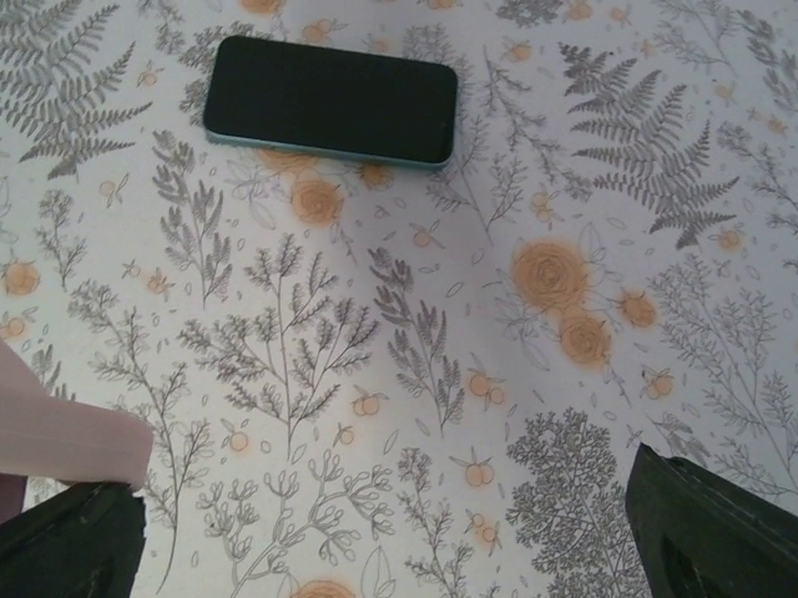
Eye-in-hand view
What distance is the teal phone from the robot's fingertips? The fingertips are 0.269 meters from the teal phone.
